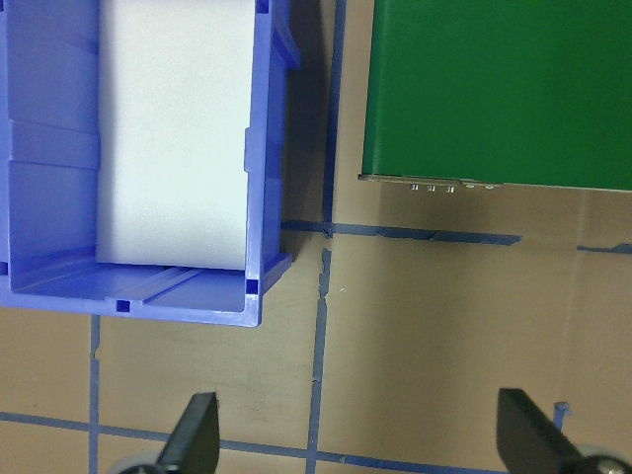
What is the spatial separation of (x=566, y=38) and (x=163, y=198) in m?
0.363

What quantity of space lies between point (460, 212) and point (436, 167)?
0.087 m

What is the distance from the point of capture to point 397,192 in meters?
0.436

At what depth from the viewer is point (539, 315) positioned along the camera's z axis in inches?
17.04

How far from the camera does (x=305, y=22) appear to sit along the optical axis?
430 millimetres

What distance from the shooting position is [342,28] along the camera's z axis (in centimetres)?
42.7

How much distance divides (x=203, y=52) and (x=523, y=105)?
278mm

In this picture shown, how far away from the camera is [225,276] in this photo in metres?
0.420

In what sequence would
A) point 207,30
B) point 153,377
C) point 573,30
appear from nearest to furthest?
point 573,30
point 207,30
point 153,377

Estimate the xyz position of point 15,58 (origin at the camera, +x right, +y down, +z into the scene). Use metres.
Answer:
(-0.221, -0.130, 0.331)

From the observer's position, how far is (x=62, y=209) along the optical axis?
391 mm

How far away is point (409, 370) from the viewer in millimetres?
453

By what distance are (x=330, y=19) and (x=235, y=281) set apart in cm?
25.9

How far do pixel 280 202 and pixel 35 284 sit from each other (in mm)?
218

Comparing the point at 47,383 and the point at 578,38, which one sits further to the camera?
the point at 47,383

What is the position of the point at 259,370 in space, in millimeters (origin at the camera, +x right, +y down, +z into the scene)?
(-62, 137, 470)

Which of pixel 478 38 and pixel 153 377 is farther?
pixel 153 377

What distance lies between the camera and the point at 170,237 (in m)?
0.432

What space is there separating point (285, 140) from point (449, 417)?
0.317m

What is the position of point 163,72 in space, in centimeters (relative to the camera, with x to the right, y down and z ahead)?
(-14.4, -15.2, 42.1)

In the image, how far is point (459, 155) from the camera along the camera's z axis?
35.9 centimetres

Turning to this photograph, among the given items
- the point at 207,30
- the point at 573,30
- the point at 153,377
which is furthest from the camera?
the point at 153,377

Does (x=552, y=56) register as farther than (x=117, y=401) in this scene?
No
